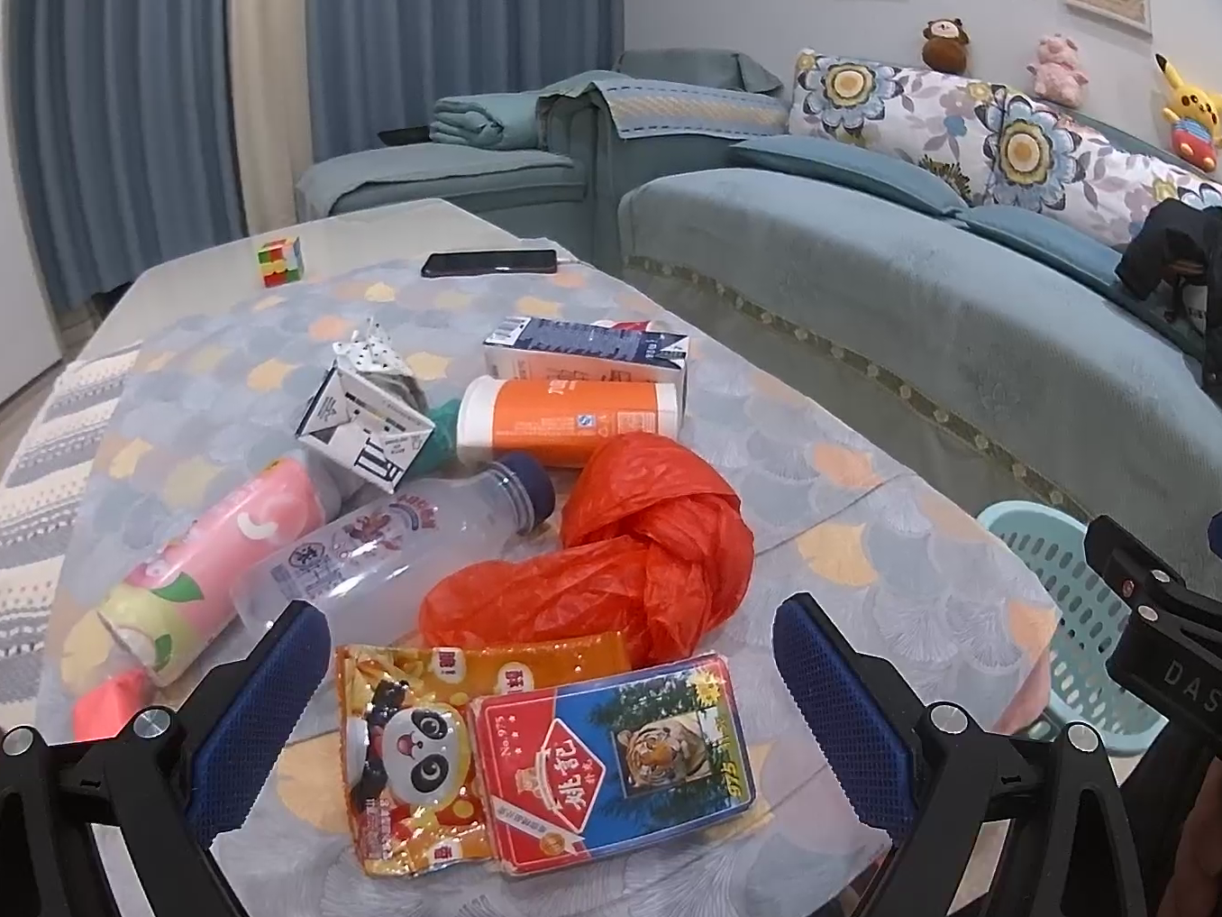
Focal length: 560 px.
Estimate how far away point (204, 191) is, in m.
1.691
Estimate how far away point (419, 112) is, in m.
1.988
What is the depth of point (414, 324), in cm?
52.0
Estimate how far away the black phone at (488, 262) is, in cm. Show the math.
True span ≈ 16.4 cm
Edges: (424, 265), (557, 260)
Span in the image = sqrt((557 - 424)^2 + (265 - 260)^2) = 133 px
Distance from the camera = focal length * true span / span in the image = 560 * 16.4 / 133 = 69.1 cm
